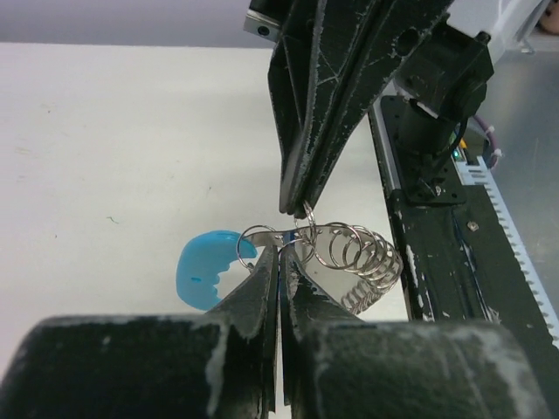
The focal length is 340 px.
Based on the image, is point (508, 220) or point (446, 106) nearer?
point (446, 106)

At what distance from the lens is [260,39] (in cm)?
63.1

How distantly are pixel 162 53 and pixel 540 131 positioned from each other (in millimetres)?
596

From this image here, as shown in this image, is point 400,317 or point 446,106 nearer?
point 400,317

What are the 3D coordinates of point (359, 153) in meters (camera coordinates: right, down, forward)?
(0.097, -0.072, 0.444)

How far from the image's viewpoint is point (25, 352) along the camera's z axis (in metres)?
0.032

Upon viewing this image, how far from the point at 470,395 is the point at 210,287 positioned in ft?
0.578

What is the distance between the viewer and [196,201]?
0.390 metres

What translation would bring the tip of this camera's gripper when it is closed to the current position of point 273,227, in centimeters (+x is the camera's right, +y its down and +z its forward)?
(-1.0, 0.1, 22.2)

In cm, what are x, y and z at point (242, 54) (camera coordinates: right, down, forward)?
(-7.2, -26.2, 57.6)

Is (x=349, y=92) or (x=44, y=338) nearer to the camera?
(x=44, y=338)

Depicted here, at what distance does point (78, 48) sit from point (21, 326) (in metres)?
0.482

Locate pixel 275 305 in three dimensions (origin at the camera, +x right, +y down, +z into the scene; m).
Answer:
(-0.002, 0.025, 0.088)

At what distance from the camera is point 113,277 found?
0.332m

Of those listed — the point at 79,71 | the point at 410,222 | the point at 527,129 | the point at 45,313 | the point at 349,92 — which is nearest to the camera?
the point at 349,92

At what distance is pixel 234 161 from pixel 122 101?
210 mm

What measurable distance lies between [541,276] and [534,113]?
28.2cm

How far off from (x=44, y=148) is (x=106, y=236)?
0.178m

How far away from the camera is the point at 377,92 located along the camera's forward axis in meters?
0.127

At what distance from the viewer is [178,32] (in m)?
0.630

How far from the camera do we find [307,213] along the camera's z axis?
0.147 m

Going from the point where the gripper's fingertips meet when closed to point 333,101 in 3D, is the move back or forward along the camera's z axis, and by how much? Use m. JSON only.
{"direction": "back", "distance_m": 0.021}

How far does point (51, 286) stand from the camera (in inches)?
12.78

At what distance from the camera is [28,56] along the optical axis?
0.557 meters

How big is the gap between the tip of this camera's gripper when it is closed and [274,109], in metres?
0.070

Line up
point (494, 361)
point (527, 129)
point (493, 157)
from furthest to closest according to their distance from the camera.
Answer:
point (527, 129) → point (493, 157) → point (494, 361)

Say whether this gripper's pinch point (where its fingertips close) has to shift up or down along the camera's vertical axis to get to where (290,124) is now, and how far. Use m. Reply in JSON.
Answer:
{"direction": "up", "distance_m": 0.060}
